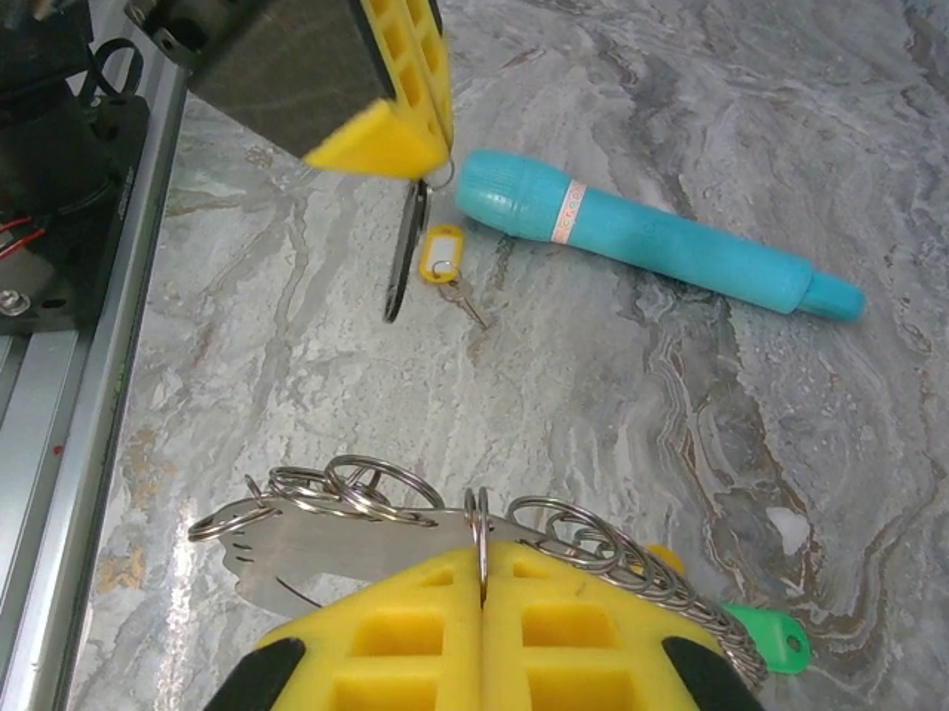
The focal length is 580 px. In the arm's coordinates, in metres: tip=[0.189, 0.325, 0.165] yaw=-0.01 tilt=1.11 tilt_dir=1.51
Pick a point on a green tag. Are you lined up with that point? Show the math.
Green tag: pixel (779, 636)
Spot straight below the gripper: (442, 702)
Offset right in the image ≈ 0.130 m
Offset up in the image ≈ 0.021 m
Image right, in the arm's axes = (cos(yaw), sin(yaw)) = (cos(-0.01), sin(-0.01)) = (1.000, -0.010)
Image up, in the arm's axes = (-sin(yaw), cos(yaw)) = (0.010, 1.000)
Move = offset right × image right + offset up × image up = 0.130 × (1.000, -0.010) + 0.021 × (0.010, 1.000) = (0.130, 0.020) m
New position = tip + move = (0.189, 0.325) + (0.130, 0.020) = (0.319, 0.345) m
Length of the move = √(0.130² + 0.020²) = 0.132 m
Lined up (within 0.02 m)? 0.132 ≥ 0.02, so no
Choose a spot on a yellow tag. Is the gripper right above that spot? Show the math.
Yellow tag: pixel (439, 267)
Spot straight below the gripper: (442, 702)
Offset right in the image ≈ -0.007 m
Offset up in the image ≈ 0.211 m
Image right, in the arm's axes = (cos(yaw), sin(yaw)) = (cos(-0.01), sin(-0.01)) = (1.000, -0.010)
Image up, in the arm's axes = (-sin(yaw), cos(yaw)) = (0.010, 1.000)
Move = offset right × image right + offset up × image up = -0.007 × (1.000, -0.010) + 0.211 × (0.010, 1.000) = (-0.005, 0.211) m
New position = tip + move = (0.189, 0.325) + (-0.005, 0.211) = (0.184, 0.536) m
Length of the move = √((-0.005)² + 0.211²) = 0.211 m
Lined up (within 0.02 m)? 0.211 ≥ 0.02, so no
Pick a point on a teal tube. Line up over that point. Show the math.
Teal tube: pixel (525, 199)
Spot straight below the gripper: (442, 702)
Offset right in the image ≈ 0.038 m
Offset up in the image ≈ 0.236 m
Image right, in the arm's axes = (cos(yaw), sin(yaw)) = (cos(-0.01), sin(-0.01)) = (1.000, -0.010)
Image up, in the arm's axes = (-sin(yaw), cos(yaw)) = (0.010, 1.000)
Move = offset right × image right + offset up × image up = 0.038 × (1.000, -0.010) + 0.236 × (0.010, 1.000) = (0.040, 0.236) m
New position = tip + move = (0.189, 0.325) + (0.040, 0.236) = (0.229, 0.561) m
Length of the move = √(0.040² + 0.236²) = 0.239 m
Lined up before moving (within 0.02 m)? 0.239 ≥ 0.02, so no
